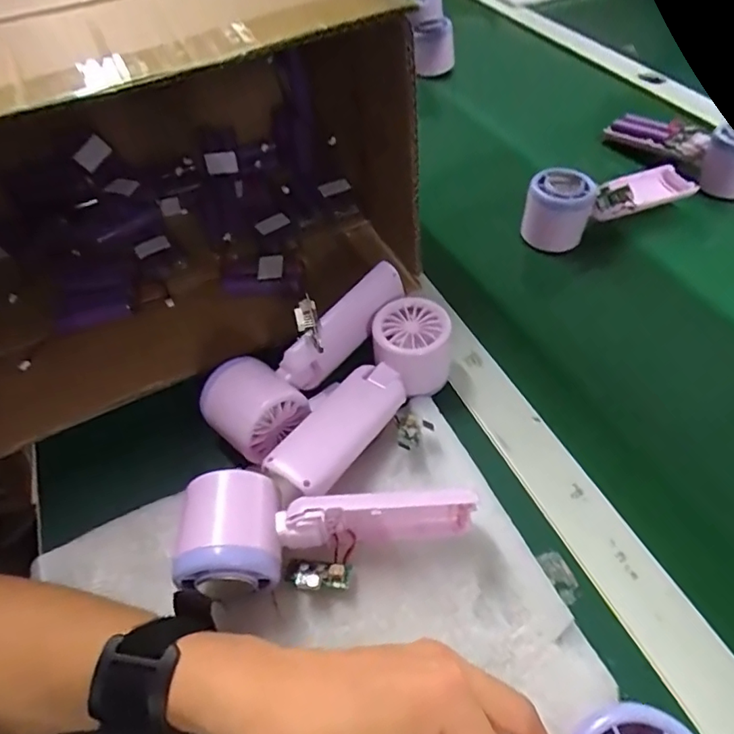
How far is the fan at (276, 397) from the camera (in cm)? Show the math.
Opposite edges: (387, 261), (219, 434)
Actual span ≈ 16.8 cm
Apparent span = √((387 - 219)² + (434 - 261)²) = 241 px
Focal length ≈ 540 px
Distance from the camera = focal length · actual span / apparent span = 540 · 16.8 / 241 = 37.6 cm
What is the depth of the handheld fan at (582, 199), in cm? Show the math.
Opposite edges: (526, 195), (699, 189)
Actual span ≈ 16.4 cm
Apparent span = √((699 - 526)² + (195 - 189)²) = 173 px
Distance from the camera = focal length · actual span / apparent span = 540 · 16.4 / 173 = 51.2 cm
